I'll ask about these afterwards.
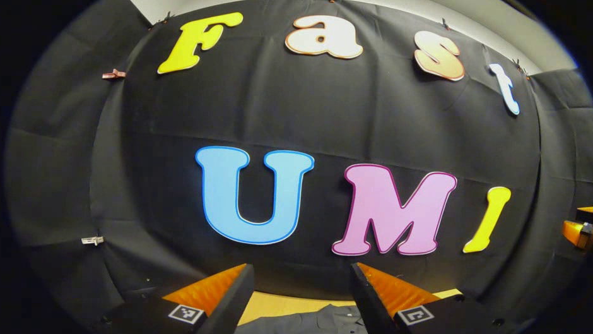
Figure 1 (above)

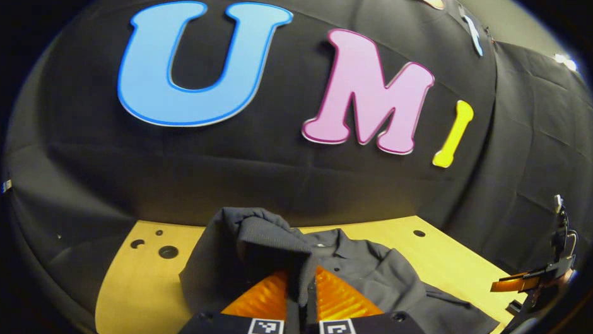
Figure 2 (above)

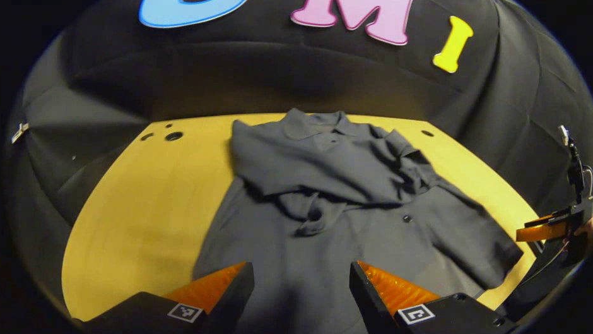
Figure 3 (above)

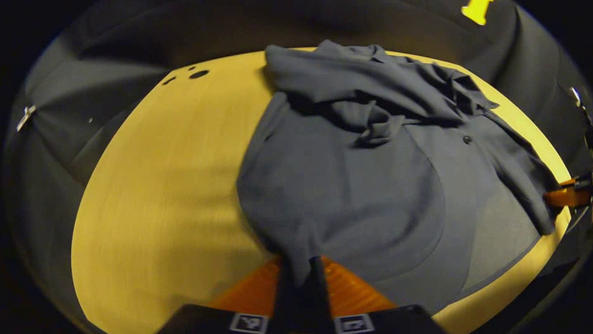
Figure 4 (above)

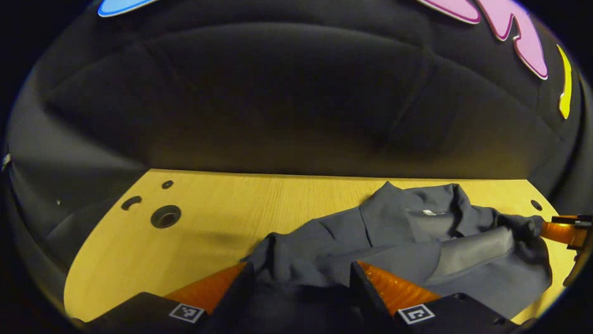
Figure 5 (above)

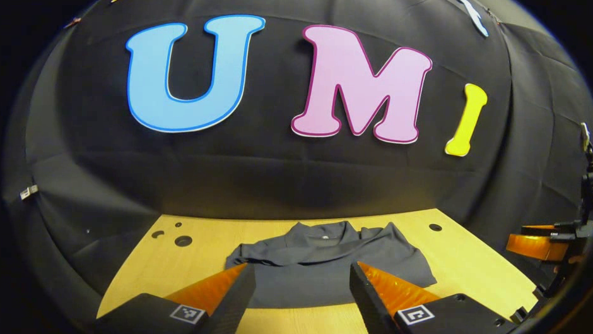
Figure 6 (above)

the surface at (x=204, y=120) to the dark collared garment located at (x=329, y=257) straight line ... 46.7 cm
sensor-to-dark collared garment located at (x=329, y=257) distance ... 45.0 cm
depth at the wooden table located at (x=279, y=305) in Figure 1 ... 58.7 cm
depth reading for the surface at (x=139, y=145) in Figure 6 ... 39.4 cm
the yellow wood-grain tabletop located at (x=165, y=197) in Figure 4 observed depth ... 17.7 cm
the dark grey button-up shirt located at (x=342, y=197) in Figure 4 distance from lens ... 15.9 cm
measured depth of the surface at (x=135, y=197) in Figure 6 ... 49.1 cm
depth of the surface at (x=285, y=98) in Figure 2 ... 37.3 cm
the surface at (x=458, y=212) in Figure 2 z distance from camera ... 73.0 cm
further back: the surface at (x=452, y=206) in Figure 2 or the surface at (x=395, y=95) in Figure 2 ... The surface at (x=452, y=206) in Figure 2
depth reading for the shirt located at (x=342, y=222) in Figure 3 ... 24.1 cm
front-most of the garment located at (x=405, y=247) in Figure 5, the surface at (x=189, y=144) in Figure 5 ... The garment located at (x=405, y=247) in Figure 5
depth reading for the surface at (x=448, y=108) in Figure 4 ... 20.1 cm
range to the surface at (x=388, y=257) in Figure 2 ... 46.4 cm
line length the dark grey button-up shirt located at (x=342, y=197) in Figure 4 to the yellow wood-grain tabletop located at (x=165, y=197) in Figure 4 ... 17.5 cm
